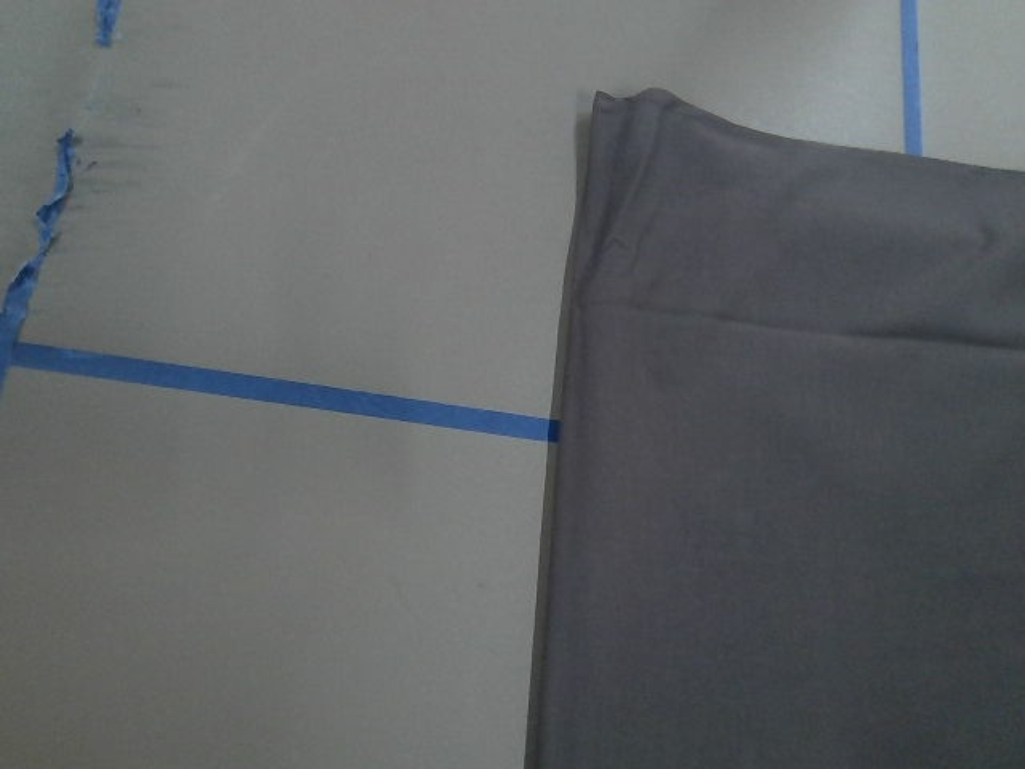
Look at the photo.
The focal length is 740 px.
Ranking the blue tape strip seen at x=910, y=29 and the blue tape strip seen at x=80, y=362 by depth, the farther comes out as the blue tape strip seen at x=910, y=29.
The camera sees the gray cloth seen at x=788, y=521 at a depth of 12.8 inches.
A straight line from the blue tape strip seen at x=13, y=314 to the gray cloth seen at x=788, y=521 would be 13.2 inches long.
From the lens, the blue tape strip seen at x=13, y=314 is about 11.8 inches away.
